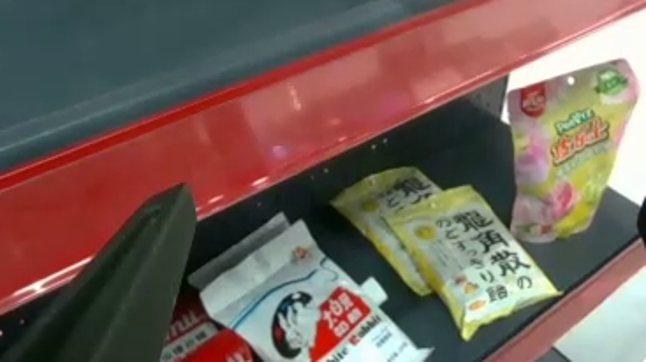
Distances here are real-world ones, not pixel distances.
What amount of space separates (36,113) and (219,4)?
9.7 cm

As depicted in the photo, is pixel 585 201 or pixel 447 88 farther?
pixel 585 201

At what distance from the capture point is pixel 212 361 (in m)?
0.529

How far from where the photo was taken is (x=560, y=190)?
2.085 ft

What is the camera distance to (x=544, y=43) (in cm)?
28.8

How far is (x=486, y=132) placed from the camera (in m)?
0.833

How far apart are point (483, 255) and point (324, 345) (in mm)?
211

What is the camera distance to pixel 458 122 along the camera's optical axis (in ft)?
2.687

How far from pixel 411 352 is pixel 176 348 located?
226 mm

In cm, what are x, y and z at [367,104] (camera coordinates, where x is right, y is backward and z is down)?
(1.9, -24.2, -3.1)

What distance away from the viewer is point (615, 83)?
618 millimetres

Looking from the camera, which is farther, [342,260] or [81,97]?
[342,260]

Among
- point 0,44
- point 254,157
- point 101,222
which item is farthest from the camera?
point 0,44

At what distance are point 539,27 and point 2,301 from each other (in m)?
0.254

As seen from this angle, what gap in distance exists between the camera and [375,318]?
56.9 centimetres

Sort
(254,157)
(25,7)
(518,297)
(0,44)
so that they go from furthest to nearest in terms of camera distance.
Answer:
(518,297), (25,7), (0,44), (254,157)

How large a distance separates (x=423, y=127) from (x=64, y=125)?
63.8cm

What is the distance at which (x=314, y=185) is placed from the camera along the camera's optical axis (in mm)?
719

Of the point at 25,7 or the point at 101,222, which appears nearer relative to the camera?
the point at 101,222

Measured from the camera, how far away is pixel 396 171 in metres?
0.764

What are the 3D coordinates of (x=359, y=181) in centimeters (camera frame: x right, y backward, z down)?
(5.0, -75.3, 0.3)

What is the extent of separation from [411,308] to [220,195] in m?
0.436

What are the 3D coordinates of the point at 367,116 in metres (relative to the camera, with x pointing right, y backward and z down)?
(0.019, -0.243, -0.026)
